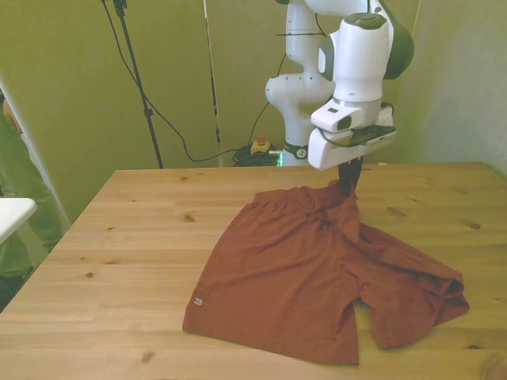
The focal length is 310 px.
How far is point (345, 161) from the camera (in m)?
0.604
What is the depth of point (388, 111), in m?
0.621
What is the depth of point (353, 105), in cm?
53.4
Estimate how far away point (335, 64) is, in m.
0.531
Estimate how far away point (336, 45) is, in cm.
52.1
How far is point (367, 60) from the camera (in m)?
0.492
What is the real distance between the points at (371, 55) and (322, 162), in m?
0.191
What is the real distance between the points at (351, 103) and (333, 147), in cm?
8.4
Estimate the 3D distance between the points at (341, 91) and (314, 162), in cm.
13.3
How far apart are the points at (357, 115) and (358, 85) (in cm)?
5.1
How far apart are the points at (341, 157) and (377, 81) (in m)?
0.145
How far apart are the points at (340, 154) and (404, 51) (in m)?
0.217
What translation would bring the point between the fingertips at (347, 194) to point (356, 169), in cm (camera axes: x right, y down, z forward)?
0.6, -5.2, -4.1
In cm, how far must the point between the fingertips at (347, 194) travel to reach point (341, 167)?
7.9
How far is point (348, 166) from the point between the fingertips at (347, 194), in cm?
8.1
